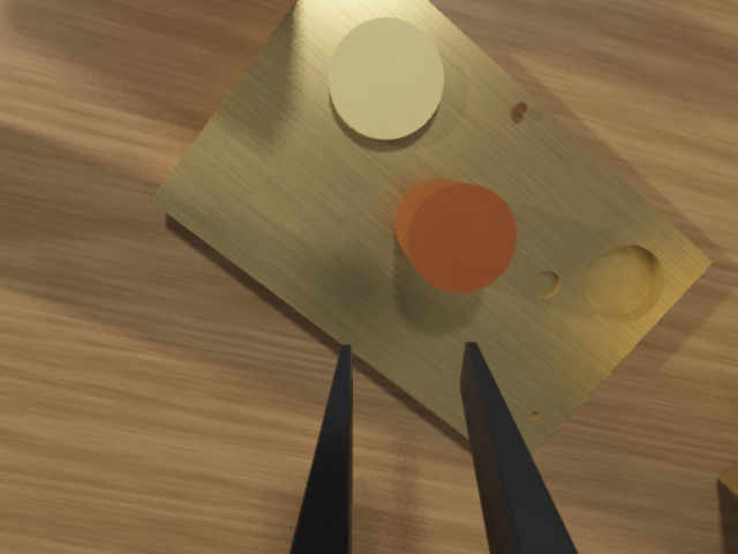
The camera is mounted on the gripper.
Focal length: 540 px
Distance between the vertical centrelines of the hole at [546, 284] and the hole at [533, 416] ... 6.4 cm
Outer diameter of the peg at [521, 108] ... 0.5 cm
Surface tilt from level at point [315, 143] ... 0°
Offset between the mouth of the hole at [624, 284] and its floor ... 0.9 cm
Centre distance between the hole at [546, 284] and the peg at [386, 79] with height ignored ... 11.2 cm
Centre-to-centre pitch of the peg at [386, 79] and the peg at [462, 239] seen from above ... 6.2 cm
